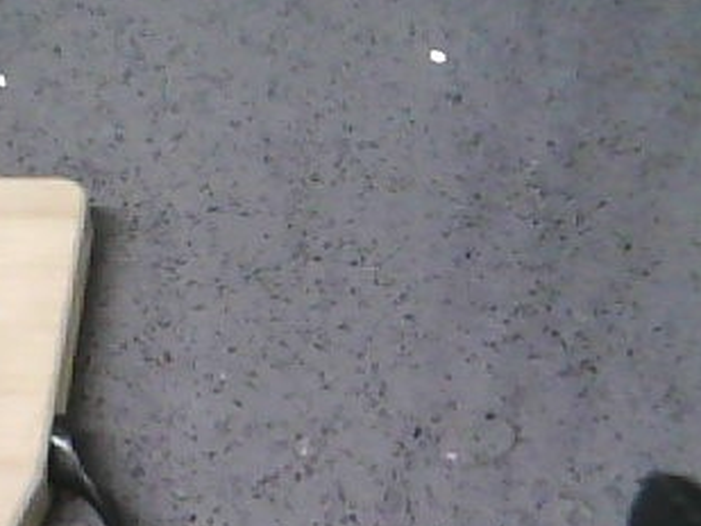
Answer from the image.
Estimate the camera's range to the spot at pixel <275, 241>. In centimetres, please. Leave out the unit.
33.4

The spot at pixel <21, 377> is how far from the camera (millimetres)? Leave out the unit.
275

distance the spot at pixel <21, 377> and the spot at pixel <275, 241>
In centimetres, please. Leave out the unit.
9.1

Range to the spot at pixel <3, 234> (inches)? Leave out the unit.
12.1

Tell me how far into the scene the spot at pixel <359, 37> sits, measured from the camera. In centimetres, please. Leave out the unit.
40.1

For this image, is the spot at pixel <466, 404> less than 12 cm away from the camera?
No

